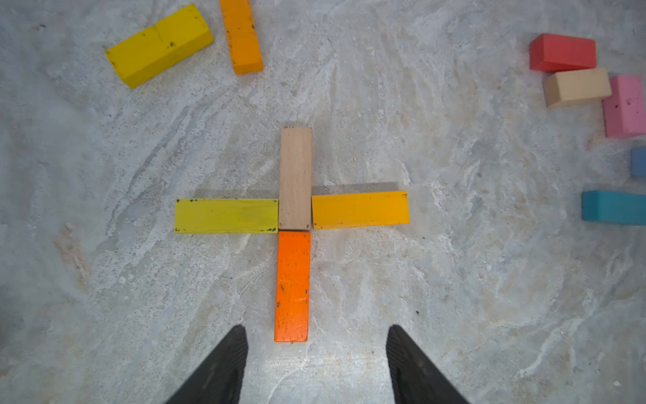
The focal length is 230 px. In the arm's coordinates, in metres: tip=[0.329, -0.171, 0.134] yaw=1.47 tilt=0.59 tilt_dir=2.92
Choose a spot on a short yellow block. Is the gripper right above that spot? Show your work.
Short yellow block: pixel (203, 216)
Where the gripper would land: (309, 281)
Gap right in the image ≈ -0.092 m
Gap up in the image ≈ 0.053 m
Image right, in the arm's axes = (cos(yaw), sin(yaw)) = (cos(1.47), sin(1.47)) = (0.101, 0.995)
Image up, in the arm's axes = (-sin(yaw), cos(yaw)) = (-0.995, 0.101)
Move = gap right × image right + gap up × image up = -0.092 × (0.101, 0.995) + 0.053 × (-0.995, 0.101) = (-0.062, -0.086) m
New position = tip + move = (0.329, -0.171) + (-0.062, -0.086) = (0.267, -0.257) m
Distance to move = √((-0.062)² + (-0.086)²) = 0.106 m
Lined up (within 0.02 m)? 0.106 ≥ 0.02, so no
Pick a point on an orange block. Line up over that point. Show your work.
Orange block: pixel (294, 241)
Where the gripper would land: (309, 281)
Gap right in the image ≈ -0.012 m
Gap up in the image ≈ 0.032 m
Image right, in the arm's axes = (cos(yaw), sin(yaw)) = (cos(1.47), sin(1.47)) = (0.101, 0.995)
Image up, in the arm's axes = (-sin(yaw), cos(yaw)) = (-0.995, 0.101)
Move = gap right × image right + gap up × image up = -0.012 × (0.101, 0.995) + 0.032 × (-0.995, 0.101) = (-0.033, -0.009) m
New position = tip + move = (0.329, -0.171) + (-0.033, -0.009) = (0.296, -0.180) m
Distance to move = √((-0.033)² + (-0.009)²) = 0.034 m
Lined up before moving (within 0.02 m)? 0.034 ≥ 0.02, so no
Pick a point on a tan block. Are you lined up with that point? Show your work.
Tan block: pixel (570, 87)
Where the gripper would land: (309, 281)
Gap right in the image ≈ 0.274 m
Gap up in the image ≈ 0.181 m
Image right, in the arm's axes = (cos(yaw), sin(yaw)) = (cos(1.47), sin(1.47)) = (0.101, 0.995)
Image up, in the arm's axes = (-sin(yaw), cos(yaw)) = (-0.995, 0.101)
Move = gap right × image right + gap up × image up = 0.274 × (0.101, 0.995) + 0.181 × (-0.995, 0.101) = (-0.152, 0.291) m
New position = tip + move = (0.329, -0.171) + (-0.152, 0.291) = (0.177, 0.120) m
Distance to move = √((-0.152)² + 0.291²) = 0.328 m
Lined up (within 0.02 m)? 0.328 ≥ 0.02, so no
